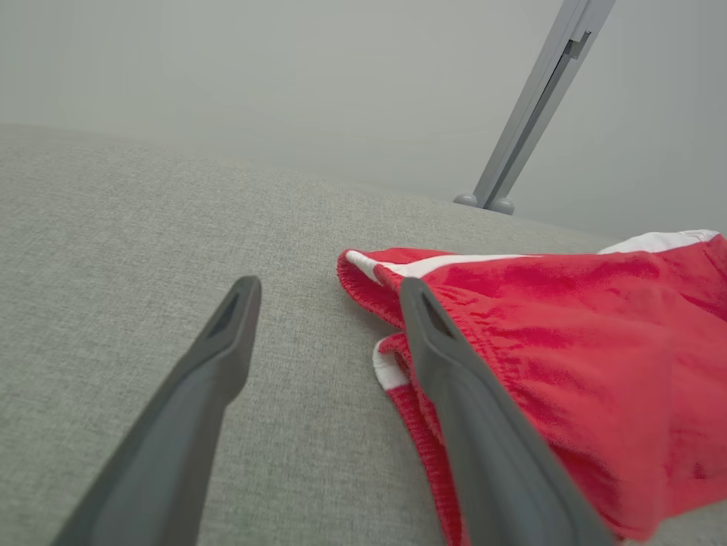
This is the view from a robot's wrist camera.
Say how far the metal post seen at (x=533, y=113) is from the surface at (x=600, y=191). [cm]
Approximately 19.0 cm
Check the photo: how much farther is the surface at (x=509, y=285) than the surface at (x=636, y=385) in cm?
Approximately 7.2 cm
How far off is the surface at (x=41, y=90) from the surface at (x=112, y=108) in cm?
Approximately 12.1 cm
Tell me the distance between the surface at (x=636, y=385) and the surface at (x=166, y=425). [cm]
Approximately 14.0 cm
What's the distance from my viewpoint to the surface at (x=166, y=425) in cm?
Approximately 6.1 cm
From the camera, how far is the metal post seen at (x=533, y=113) in cm?
Approximately 55.8 cm
